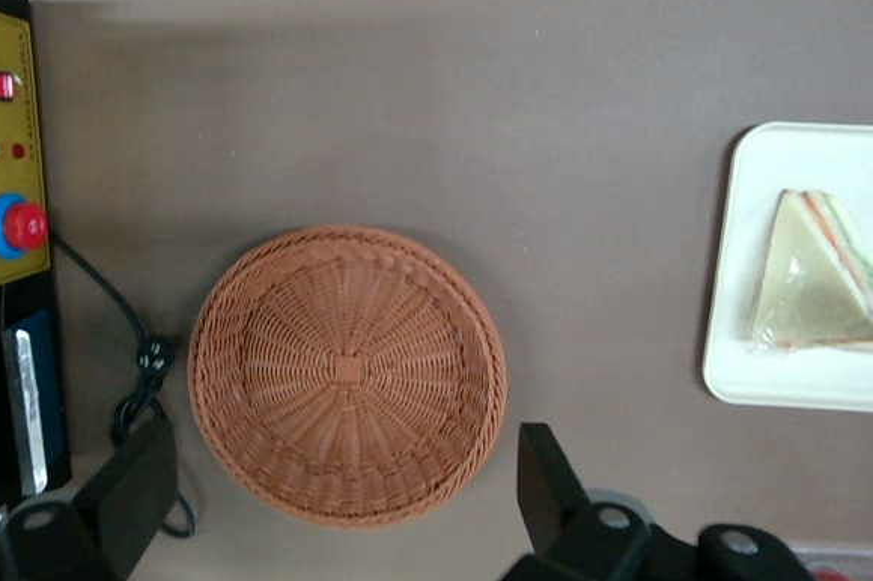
Prompt: What would you say the width of the tan basket is (centimetres)?
Response: Roughly 28.8 centimeters.

Prompt: Looking at this photo, what's the depth of the tan basket (centimetres)?
Response: Roughly 56.8 centimeters.

Prompt: What's the length of the vector from the tan basket at x=346, y=369 to the sandwich at x=815, y=298 (centimetres)?
Response: Roughly 41.6 centimeters.

